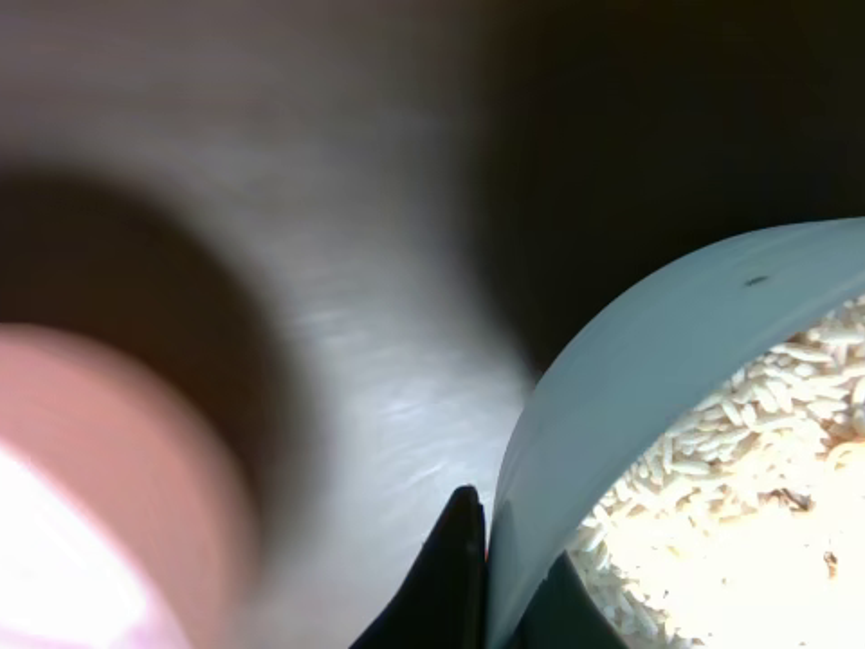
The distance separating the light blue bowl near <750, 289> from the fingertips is 56 millimetres.
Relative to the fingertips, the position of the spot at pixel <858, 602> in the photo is lower.
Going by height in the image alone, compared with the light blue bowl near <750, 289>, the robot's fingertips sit lower.
